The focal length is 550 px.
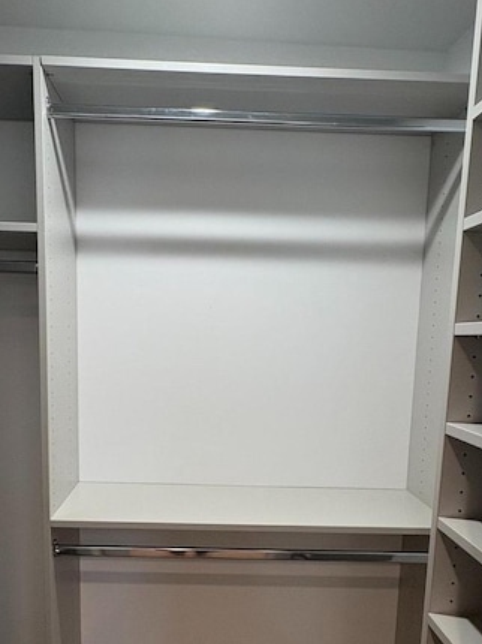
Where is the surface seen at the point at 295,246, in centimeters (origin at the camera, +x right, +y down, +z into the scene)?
(17, -23, 182)

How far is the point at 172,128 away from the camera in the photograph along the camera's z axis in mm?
1779

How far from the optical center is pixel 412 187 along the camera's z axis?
72.5 inches

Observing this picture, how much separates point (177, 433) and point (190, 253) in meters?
0.59

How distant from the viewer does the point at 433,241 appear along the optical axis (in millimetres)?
1779

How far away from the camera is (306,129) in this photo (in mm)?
1632

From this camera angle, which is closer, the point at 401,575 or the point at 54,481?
the point at 54,481

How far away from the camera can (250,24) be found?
167 cm

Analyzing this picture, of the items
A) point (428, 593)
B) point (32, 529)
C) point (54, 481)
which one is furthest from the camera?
point (32, 529)

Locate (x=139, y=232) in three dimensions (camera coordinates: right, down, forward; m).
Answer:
(-0.33, -0.27, 1.77)

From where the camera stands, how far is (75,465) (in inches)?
66.9

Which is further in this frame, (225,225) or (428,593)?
(225,225)

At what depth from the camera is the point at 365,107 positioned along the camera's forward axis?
1655 mm

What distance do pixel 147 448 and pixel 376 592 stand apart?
930 millimetres

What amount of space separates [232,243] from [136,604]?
1.25m

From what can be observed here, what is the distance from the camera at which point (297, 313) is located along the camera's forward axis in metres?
1.82

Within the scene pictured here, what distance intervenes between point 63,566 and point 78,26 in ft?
5.22

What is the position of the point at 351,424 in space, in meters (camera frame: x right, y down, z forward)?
(0.36, 0.35, 1.82)

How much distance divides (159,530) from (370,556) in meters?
0.67

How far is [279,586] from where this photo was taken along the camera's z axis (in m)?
1.78

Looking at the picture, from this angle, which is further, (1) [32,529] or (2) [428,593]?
(1) [32,529]

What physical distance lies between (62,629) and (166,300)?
1062 mm

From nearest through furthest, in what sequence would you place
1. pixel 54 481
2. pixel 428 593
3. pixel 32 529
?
pixel 428 593
pixel 54 481
pixel 32 529
